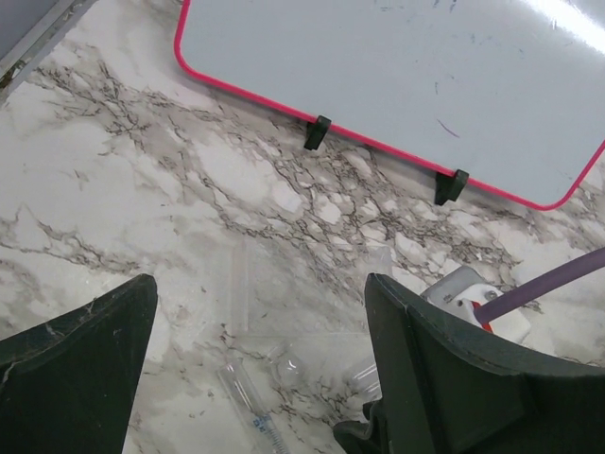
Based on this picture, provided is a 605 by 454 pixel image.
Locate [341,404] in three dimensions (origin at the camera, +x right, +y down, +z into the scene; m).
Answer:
(0.032, 0.149, 0.343)

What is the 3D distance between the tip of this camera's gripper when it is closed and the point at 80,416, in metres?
0.074

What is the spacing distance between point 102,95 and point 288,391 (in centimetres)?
30.3

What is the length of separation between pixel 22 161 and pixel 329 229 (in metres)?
0.267

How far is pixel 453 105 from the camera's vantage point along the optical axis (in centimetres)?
39.0

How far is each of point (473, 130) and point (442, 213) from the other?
0.293 ft

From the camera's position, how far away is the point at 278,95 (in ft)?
1.240

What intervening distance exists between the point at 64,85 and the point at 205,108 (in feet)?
0.402

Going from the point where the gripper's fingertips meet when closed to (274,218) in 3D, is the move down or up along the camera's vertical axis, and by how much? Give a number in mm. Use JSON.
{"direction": "up", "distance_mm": 29}

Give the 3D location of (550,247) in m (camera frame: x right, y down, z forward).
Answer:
(0.282, 0.023, 0.477)

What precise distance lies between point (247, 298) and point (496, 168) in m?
0.278

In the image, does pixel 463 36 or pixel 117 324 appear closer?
pixel 117 324

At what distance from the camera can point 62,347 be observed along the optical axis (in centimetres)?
8.0

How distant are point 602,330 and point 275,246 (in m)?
0.382

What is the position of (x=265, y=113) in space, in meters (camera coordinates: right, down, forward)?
(-0.038, -0.112, 0.405)

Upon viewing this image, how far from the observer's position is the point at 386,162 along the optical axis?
436 mm

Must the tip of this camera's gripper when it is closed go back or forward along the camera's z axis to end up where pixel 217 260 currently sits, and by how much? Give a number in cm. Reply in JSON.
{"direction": "forward", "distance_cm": 19.7}

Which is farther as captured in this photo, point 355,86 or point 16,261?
point 355,86

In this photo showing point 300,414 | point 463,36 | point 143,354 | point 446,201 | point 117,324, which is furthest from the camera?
point 446,201

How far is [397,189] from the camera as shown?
430 mm

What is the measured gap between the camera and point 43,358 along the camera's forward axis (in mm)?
73

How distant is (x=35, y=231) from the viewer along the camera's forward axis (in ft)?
0.999

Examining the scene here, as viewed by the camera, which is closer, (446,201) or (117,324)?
(117,324)

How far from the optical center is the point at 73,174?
0.327m

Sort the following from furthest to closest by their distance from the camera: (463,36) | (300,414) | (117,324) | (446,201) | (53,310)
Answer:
(446,201) → (463,36) → (300,414) → (53,310) → (117,324)

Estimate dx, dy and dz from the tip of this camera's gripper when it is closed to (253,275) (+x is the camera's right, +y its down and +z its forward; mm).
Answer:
(-28, 21, 203)

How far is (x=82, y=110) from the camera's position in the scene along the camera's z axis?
346 mm
